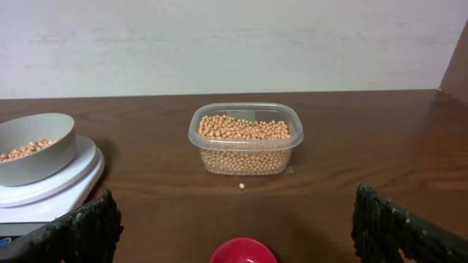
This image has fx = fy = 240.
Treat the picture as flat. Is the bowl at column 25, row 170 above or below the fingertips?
Above

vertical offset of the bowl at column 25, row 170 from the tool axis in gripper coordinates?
Down: 0.082 meters

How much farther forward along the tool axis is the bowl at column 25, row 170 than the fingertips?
Around 0.151 meters

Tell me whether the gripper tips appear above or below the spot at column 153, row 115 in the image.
Below

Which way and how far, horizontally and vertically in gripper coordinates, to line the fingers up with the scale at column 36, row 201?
Left: 0.238 meters, down: 0.127 meters

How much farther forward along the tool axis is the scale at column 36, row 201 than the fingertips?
Around 0.151 meters

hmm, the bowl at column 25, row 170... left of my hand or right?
Left

